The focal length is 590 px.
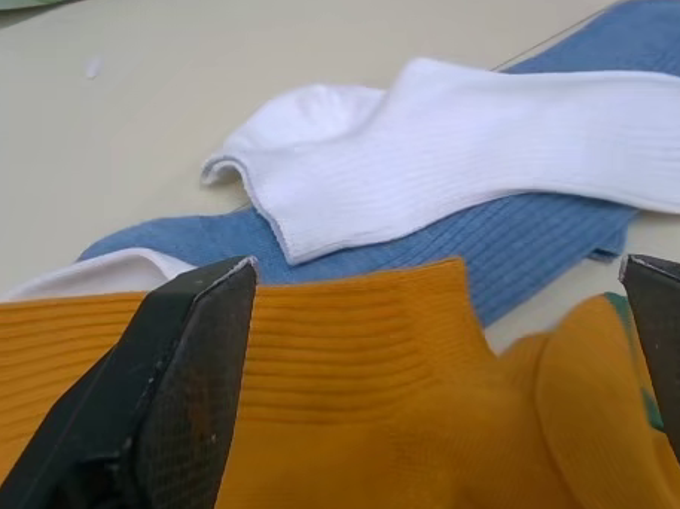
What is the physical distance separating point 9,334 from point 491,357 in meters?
0.12

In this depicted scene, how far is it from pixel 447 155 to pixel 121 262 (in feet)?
0.34

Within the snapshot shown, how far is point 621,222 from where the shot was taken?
0.618 feet

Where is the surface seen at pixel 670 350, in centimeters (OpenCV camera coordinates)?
(4.9, 1.4, 8.5)

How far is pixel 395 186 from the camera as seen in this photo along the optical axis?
18.9 cm

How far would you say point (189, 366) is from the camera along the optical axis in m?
0.07

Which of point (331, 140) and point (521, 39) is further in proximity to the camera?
point (521, 39)

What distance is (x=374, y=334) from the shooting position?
0.15 m

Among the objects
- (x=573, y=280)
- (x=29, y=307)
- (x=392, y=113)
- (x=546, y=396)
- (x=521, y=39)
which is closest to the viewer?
(x=546, y=396)

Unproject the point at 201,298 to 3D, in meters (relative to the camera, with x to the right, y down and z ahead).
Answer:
(-0.018, 0.006, 0.081)

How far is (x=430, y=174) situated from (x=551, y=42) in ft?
0.44

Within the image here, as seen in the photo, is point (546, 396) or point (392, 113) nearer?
point (546, 396)

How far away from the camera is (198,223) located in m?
0.18

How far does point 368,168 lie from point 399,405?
0.271 feet

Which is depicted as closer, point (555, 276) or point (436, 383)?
point (436, 383)

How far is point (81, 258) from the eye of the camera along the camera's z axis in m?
0.18

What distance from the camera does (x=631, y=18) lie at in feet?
0.88

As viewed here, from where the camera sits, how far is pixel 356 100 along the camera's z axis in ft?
0.74

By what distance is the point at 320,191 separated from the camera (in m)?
0.19

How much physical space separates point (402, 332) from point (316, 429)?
34mm

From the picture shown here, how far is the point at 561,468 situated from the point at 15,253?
0.17 meters

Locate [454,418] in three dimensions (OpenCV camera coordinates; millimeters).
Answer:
(26, 37, 133)

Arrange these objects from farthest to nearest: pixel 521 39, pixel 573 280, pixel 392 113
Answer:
pixel 521 39, pixel 392 113, pixel 573 280
